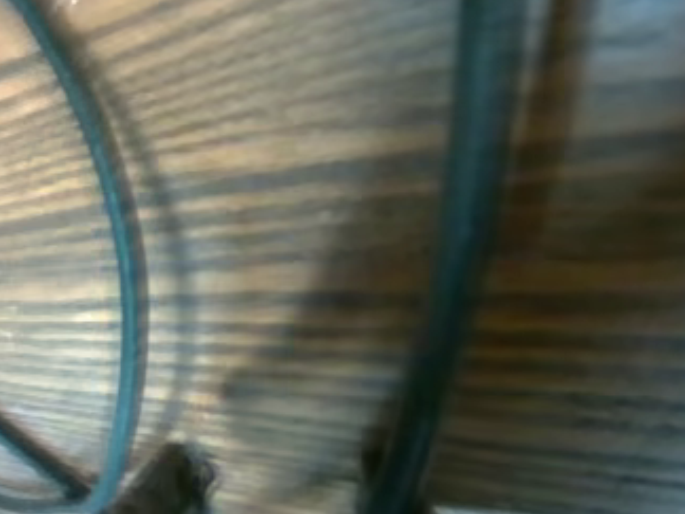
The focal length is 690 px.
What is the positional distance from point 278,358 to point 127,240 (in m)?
0.027

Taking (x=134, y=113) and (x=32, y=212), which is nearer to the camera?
(x=134, y=113)

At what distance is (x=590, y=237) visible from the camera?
2.61 inches

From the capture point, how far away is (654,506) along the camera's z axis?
0.080 m

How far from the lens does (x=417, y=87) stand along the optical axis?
0.066 metres

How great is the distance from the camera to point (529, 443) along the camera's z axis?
0.273 ft

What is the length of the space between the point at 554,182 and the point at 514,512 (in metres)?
0.047

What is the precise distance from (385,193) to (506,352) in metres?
0.022

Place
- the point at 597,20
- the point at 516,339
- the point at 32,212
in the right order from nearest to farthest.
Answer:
the point at 597,20 → the point at 516,339 → the point at 32,212

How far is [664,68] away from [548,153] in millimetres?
12

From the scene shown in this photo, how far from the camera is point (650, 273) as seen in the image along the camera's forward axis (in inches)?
2.58

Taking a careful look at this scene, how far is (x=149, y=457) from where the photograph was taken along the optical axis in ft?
0.415

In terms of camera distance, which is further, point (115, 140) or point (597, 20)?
point (115, 140)

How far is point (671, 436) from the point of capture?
0.074m

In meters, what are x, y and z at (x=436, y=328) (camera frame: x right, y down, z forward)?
(0.011, 0.008, 0.080)

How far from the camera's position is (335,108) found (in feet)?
0.231

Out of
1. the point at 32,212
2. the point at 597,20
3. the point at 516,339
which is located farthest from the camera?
the point at 32,212

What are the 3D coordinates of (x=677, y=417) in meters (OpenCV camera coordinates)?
(0.034, 0.016, 0.073)

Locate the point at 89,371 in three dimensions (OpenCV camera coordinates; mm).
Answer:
(-45, 20, 120)

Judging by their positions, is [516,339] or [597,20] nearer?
[597,20]

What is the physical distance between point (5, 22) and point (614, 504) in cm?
9.5

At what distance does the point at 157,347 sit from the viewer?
107mm
